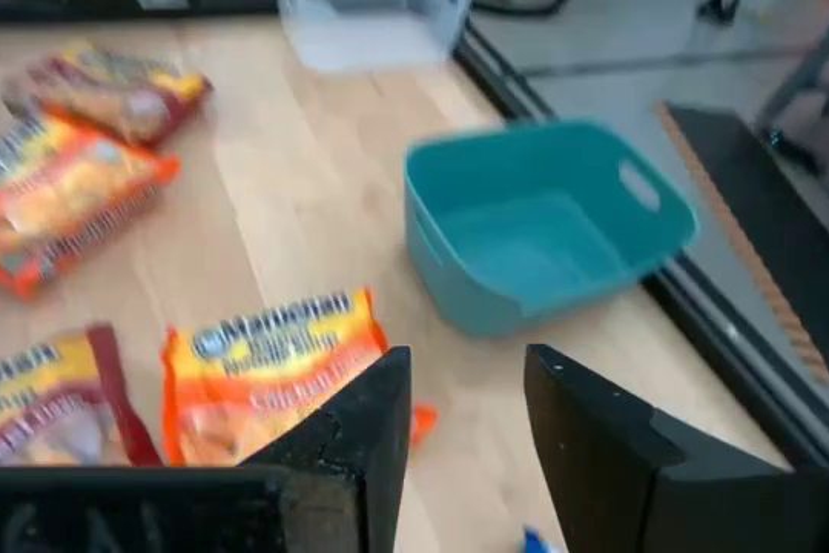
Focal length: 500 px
Query: What tool-frame translation puts the tip on the orange packet at (257, 367) (centimeters)?
Result: 10.4 cm left; 9.3 cm down; 15.5 cm forward
Query: How far left or right should I steer the arm to line up with the red-edged packet at (128, 92) (centimeters)?
Result: 24.6 cm left
Query: Hey, is the teal bin at (547, 217) within 58 cm of your fingertips right now? Answer yes or no.
Result: yes
